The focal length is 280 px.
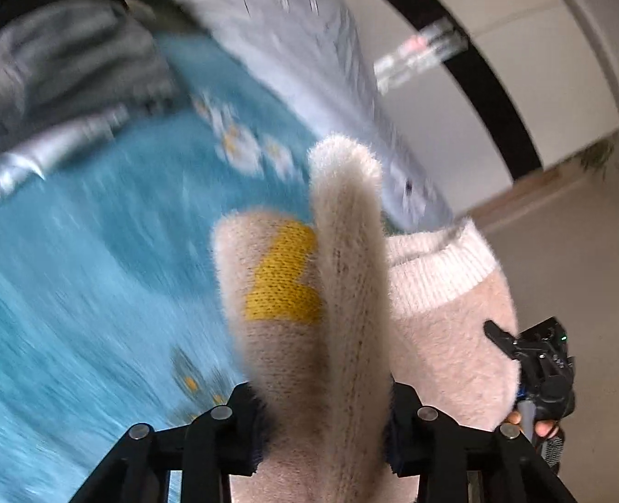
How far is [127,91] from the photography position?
19.3 centimetres

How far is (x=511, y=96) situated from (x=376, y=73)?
33.96 inches

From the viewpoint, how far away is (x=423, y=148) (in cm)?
165.2

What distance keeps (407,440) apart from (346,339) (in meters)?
0.037

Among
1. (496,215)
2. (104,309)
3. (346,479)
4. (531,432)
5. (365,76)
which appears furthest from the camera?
(496,215)

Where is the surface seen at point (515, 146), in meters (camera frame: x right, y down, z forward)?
(1.332, -0.742, 1.405)

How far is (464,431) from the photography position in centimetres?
6.3

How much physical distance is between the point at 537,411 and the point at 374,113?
1151 mm

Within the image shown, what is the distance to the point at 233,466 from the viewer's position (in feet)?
0.189

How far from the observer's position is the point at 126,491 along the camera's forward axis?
0.036 meters

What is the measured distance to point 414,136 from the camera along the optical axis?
162.3 centimetres

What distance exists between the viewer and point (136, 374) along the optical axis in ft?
0.477

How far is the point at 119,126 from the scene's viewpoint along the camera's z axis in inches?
8.44

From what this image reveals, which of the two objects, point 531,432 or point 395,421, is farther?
point 531,432

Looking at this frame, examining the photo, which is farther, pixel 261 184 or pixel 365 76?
pixel 365 76

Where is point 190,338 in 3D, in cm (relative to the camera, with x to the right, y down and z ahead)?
(-8.8, 6.2, 18.8)

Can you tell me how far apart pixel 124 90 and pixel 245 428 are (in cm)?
28.2

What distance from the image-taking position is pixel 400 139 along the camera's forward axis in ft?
4.134

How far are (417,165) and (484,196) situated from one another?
84.4 centimetres

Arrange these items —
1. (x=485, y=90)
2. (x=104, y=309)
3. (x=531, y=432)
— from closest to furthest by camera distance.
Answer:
(x=104, y=309)
(x=531, y=432)
(x=485, y=90)

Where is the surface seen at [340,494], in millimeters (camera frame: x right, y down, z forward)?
(10, 78, 67)

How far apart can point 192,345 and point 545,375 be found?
1.112 feet

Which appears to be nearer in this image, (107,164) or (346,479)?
(346,479)
